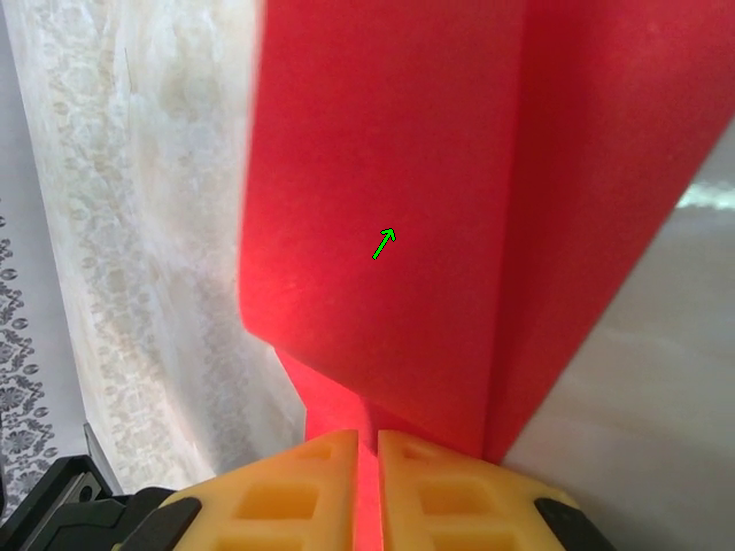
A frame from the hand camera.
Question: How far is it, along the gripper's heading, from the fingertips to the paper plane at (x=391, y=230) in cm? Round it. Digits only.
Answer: 1

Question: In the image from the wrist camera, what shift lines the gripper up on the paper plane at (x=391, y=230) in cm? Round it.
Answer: 0 to the right, 4 up

